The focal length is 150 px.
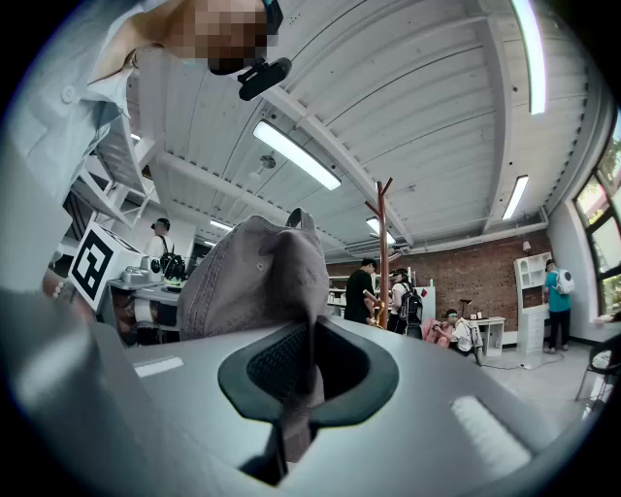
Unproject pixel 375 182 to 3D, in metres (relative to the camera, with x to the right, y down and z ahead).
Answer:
(0.981, -1.023, 2.066)

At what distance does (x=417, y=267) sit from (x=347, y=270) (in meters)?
2.155

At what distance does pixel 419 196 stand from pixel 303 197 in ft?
6.893

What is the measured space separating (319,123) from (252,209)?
2.531 m

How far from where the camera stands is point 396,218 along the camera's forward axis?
2.605m

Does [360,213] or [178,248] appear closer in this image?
[360,213]

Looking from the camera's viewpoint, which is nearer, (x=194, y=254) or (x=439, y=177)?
(x=439, y=177)

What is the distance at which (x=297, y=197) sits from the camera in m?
2.740

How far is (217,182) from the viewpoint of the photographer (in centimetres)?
235.7

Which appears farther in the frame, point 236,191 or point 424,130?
point 236,191

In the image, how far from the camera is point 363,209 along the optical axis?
2754 millimetres

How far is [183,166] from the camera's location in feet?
6.349

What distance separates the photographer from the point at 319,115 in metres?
1.269

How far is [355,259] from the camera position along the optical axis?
15.358ft

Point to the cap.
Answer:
(258,277)

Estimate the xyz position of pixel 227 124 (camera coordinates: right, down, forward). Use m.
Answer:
(-1.072, -1.568, 1.387)

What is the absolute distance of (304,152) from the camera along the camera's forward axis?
1.418 m

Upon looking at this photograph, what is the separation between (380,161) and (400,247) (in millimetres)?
2660
